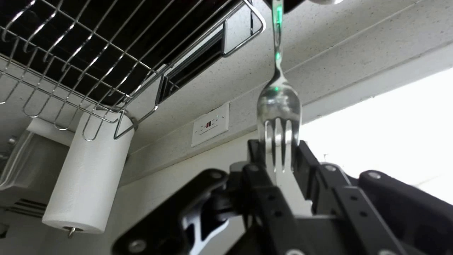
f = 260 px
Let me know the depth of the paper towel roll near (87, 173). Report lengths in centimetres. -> 57.4 centimetres
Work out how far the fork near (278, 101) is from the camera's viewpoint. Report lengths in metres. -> 0.152 metres
